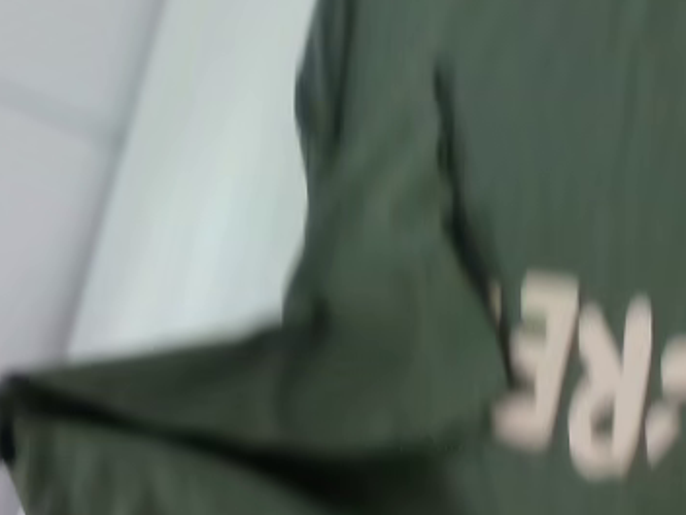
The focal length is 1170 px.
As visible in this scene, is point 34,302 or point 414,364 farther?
point 34,302

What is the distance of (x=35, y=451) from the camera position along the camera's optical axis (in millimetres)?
518

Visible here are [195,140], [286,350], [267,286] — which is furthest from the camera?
[195,140]

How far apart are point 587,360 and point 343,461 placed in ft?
0.496

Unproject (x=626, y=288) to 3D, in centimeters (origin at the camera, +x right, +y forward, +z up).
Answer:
(9.4, 39.1, -1.0)

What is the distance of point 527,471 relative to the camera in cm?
41.0

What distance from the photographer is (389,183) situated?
55.0 centimetres

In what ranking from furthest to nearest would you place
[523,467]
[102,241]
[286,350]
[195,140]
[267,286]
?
1. [102,241]
2. [195,140]
3. [267,286]
4. [286,350]
5. [523,467]

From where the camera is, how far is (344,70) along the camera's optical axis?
618mm

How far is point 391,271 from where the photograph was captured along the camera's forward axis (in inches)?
20.80

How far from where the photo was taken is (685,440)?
1.156 feet

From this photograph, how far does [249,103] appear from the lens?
2.470 feet

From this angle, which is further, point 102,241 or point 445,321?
point 102,241

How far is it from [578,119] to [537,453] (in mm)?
124

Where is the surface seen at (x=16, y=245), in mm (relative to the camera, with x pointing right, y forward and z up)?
(-263, 955, 10)

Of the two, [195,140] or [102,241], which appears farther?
[102,241]

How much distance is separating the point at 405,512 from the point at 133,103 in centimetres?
61.1

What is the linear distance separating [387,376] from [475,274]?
0.065 metres

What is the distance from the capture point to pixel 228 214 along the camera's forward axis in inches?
28.89

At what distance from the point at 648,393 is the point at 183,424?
0.738 ft

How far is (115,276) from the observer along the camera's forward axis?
89.4cm

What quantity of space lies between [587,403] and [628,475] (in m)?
0.031

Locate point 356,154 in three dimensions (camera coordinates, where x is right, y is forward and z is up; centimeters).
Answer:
(0.7, 58.2, 5.1)
